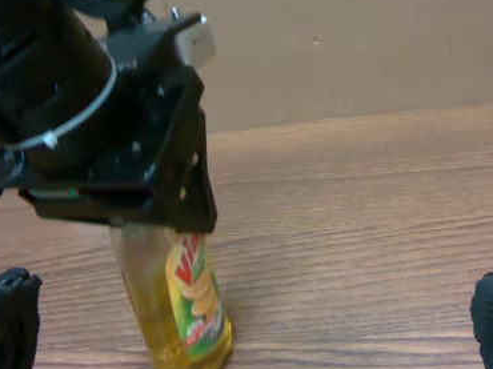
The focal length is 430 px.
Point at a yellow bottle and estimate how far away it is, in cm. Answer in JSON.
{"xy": [161, 256], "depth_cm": 23.5}
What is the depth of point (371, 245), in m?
0.377
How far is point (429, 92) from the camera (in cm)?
61.3
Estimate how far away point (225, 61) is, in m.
0.614
